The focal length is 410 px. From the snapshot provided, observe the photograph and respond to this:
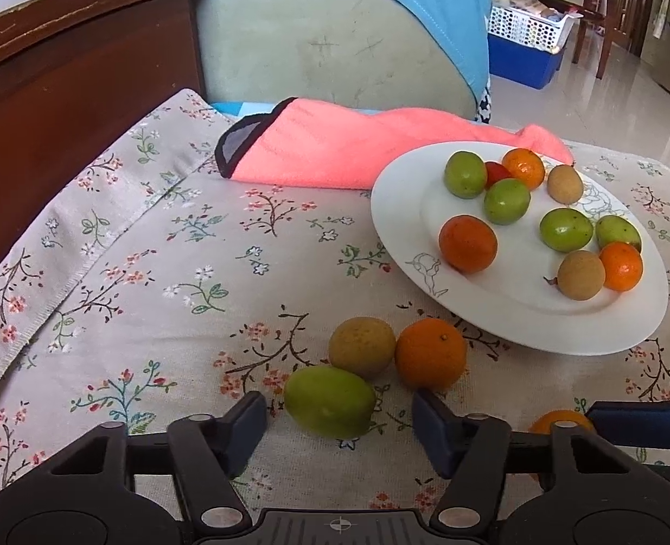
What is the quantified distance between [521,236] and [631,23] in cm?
495.8

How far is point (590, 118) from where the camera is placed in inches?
51.95

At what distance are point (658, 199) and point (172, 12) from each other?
1.686 ft

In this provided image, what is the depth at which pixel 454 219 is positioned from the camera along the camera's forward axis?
206 millimetres

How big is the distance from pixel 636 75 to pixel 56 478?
3.529m

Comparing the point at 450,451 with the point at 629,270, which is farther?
the point at 629,270

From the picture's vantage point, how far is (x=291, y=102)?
31.0cm

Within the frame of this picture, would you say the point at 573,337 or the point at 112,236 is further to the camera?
the point at 112,236

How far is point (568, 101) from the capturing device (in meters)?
1.434

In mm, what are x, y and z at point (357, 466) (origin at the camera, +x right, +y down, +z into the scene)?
(9, 76, 146)

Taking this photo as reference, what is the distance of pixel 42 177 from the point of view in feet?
0.747

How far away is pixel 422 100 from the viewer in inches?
15.81

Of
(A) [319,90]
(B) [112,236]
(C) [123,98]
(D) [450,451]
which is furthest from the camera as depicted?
(A) [319,90]

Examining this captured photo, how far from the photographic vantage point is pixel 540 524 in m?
0.051

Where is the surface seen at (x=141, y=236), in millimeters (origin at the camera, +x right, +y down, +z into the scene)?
(-132, -26, 254)

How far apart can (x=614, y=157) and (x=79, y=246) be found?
506 mm

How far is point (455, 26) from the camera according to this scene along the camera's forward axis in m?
0.335

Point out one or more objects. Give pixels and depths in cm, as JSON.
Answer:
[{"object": "dark wooden headboard", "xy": [32, 106], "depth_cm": 20.3}, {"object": "pink towel", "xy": [369, 149], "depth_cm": 28.7}, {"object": "white plate", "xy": [398, 230], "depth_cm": 22.5}, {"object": "brown fruit", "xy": [361, 347], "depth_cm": 16.3}, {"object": "orange", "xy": [431, 353], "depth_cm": 15.6}, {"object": "green fruit", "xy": [329, 400], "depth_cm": 14.5}]
